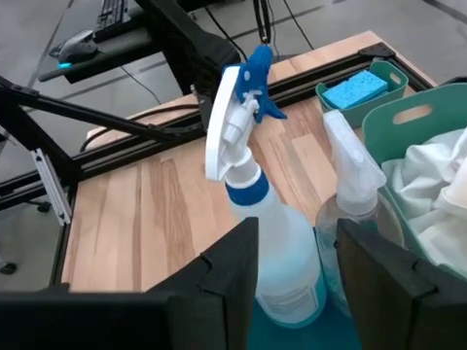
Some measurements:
(1) Would the test x > width / 2 evaluate to true for the white cloth near x=429, y=176?
Solution: yes
(2) Hooking the spray bottle near x=358, y=203 and towing it leftward across the picture would take it which way, toward the centre or away from the centre?
Solution: toward the centre
(3) If you cut the picture in two and binned the half with the part of the white cloth near x=429, y=176, which half, left or right, did you bin?
Solution: right
